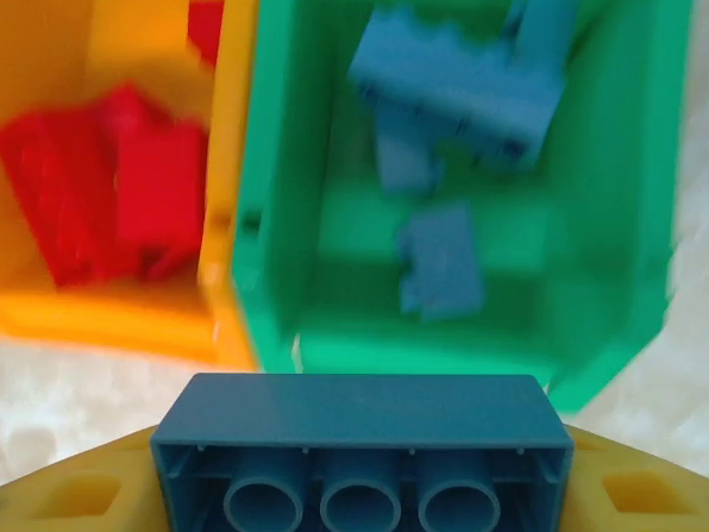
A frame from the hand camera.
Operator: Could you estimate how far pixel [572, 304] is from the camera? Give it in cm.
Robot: about 16.6 centimeters
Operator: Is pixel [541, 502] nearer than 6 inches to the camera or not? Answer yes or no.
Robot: yes
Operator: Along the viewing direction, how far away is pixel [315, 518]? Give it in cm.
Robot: about 8.0 centimeters
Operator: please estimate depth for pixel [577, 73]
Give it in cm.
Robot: about 17.8 centimeters
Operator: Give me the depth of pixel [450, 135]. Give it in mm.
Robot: about 163 millimeters
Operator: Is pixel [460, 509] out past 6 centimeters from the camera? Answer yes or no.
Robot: yes
